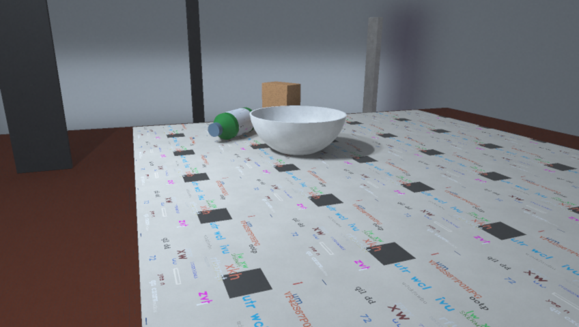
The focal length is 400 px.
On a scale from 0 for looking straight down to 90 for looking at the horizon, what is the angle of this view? 73°
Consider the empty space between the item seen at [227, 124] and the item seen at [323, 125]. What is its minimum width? 6.1 cm
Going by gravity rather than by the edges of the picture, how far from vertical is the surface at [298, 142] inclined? 32°
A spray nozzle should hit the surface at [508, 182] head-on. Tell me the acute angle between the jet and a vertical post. 0°
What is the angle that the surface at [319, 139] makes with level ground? 60°
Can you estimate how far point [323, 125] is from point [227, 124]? 24.7 cm
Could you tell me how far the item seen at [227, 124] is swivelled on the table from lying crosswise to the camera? 65°
